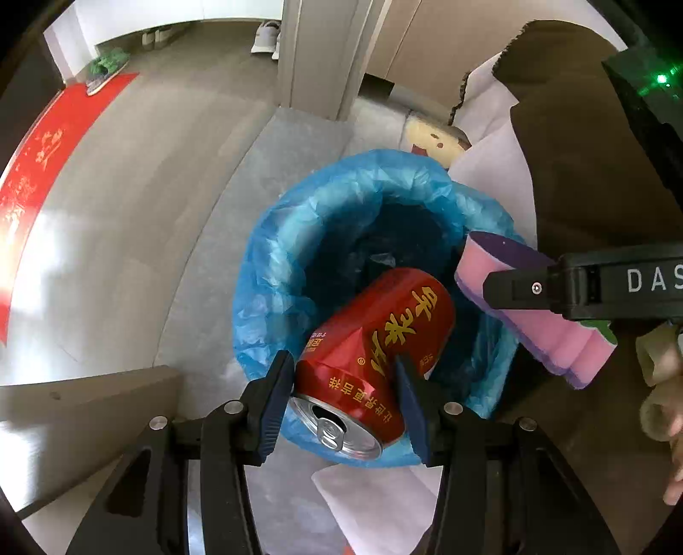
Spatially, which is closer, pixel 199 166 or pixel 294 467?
pixel 294 467

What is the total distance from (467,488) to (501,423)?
0.114 ft

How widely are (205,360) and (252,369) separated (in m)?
0.309

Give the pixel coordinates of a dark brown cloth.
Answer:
(589, 162)

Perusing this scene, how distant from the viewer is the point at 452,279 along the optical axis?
25.0 cm

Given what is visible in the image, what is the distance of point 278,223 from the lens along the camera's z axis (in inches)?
6.65

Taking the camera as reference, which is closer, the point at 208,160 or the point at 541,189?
the point at 541,189

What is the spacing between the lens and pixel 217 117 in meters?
0.475

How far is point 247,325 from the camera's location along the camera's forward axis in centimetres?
15.1

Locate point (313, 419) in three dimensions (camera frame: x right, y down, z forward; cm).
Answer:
(-1.4, 6.4, 11.6)

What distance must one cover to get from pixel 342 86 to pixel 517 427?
23.20 inches

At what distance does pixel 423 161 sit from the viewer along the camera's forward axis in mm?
198

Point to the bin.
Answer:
(273, 273)

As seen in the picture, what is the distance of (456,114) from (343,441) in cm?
51.7

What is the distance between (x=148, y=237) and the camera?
0.404 meters

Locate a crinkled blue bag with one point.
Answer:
(367, 179)

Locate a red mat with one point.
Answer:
(41,170)

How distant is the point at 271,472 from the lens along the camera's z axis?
38.0 cm

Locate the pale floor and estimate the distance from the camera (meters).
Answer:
(141, 205), 0.408 meters

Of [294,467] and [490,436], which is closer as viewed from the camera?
[490,436]

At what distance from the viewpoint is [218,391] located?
38.7cm

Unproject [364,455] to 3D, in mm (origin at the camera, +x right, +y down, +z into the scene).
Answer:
(11, 81, 108)

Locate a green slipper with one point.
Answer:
(106, 64)
